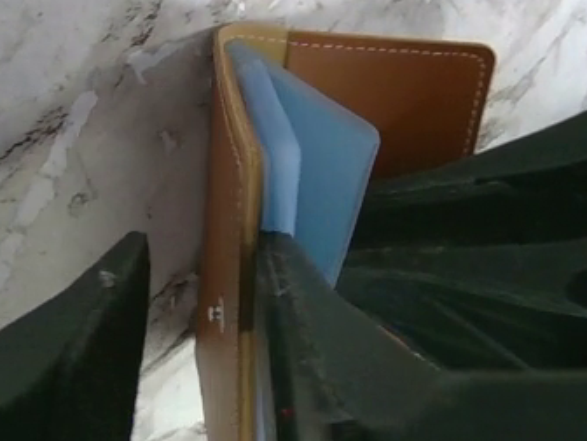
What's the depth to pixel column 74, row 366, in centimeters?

8.2 cm

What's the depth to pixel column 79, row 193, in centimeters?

18.4 cm

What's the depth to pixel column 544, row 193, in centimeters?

17.6 cm

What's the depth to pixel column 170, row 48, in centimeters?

18.7 cm

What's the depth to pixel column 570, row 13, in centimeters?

38.7 cm

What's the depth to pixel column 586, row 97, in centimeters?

45.9 cm

